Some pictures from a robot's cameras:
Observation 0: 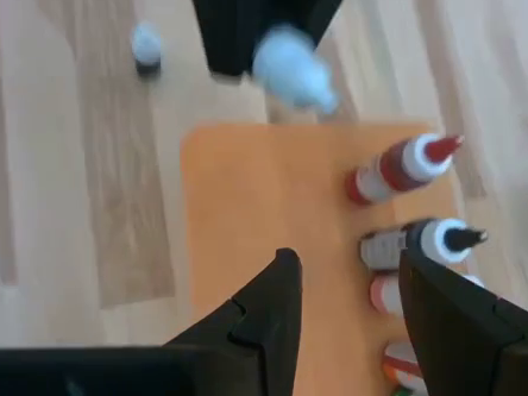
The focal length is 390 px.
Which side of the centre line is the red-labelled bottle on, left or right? Right
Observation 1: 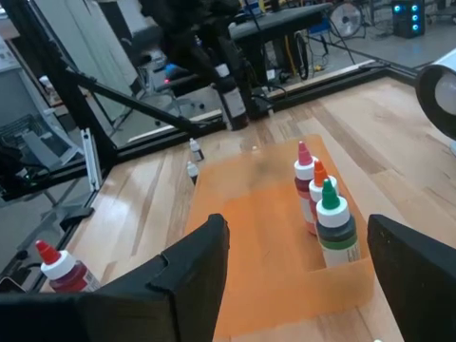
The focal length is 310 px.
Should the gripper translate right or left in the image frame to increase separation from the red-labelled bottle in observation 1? Right
